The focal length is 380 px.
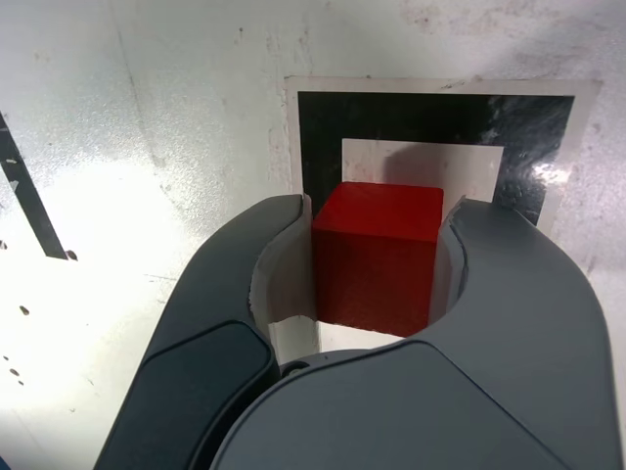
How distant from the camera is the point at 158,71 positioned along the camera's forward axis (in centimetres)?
16.5

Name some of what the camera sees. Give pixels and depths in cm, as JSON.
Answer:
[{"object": "red cube", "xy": [377, 258], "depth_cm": 11.1}]

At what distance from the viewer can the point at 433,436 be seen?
0.165 feet

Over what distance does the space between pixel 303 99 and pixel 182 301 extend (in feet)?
0.334

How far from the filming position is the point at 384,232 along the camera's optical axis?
0.110 m

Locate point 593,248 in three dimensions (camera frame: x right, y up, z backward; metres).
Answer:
(0.111, -0.005, -0.148)

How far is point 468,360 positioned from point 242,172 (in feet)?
0.461

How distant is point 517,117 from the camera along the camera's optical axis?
13.3 centimetres

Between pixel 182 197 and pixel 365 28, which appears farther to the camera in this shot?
pixel 182 197

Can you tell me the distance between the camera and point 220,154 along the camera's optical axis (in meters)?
0.177

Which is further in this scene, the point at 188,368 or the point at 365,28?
the point at 365,28

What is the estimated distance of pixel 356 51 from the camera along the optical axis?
0.138 meters

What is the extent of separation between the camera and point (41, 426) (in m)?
0.426

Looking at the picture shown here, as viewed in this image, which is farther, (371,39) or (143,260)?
(143,260)

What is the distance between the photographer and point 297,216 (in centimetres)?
10.5

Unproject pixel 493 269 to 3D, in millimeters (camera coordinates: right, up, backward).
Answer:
(37, -7, -76)

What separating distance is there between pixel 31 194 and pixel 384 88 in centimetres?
21.9

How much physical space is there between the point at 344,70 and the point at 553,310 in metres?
0.111
